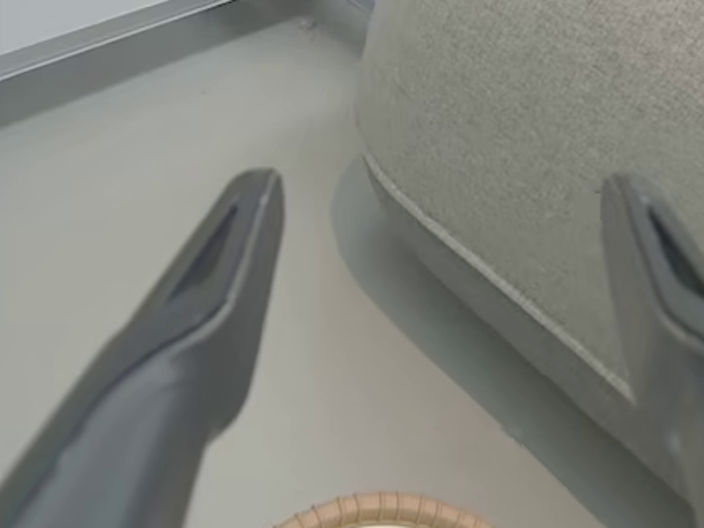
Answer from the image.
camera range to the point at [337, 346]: 517 millimeters
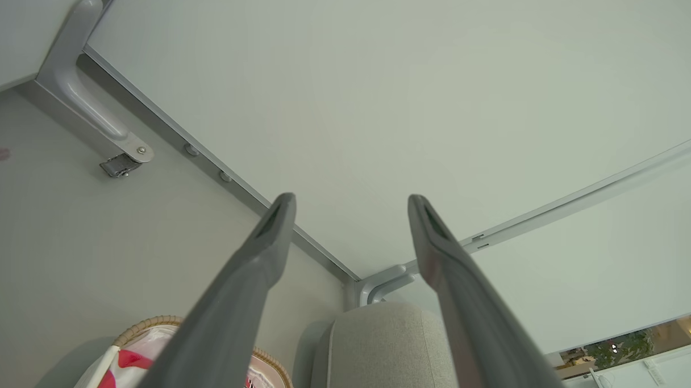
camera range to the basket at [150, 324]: 329 millimeters
